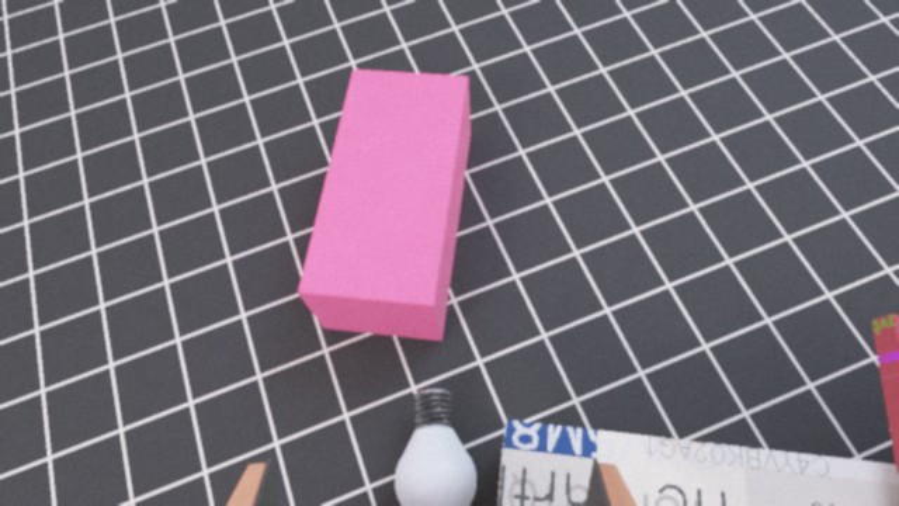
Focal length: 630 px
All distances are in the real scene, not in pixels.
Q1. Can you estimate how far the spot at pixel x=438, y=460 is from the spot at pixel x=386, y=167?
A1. 0.097 m

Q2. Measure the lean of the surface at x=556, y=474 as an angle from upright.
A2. 90°

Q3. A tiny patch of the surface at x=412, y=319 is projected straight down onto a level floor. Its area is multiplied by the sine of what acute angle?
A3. 0°

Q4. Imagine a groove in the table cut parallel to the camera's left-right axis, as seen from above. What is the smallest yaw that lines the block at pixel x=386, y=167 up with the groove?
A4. 83°

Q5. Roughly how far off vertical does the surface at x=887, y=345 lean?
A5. 21°

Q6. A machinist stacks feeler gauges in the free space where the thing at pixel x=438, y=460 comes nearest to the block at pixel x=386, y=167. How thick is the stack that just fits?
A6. 0.021 m

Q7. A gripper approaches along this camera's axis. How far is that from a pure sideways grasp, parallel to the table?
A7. 64°

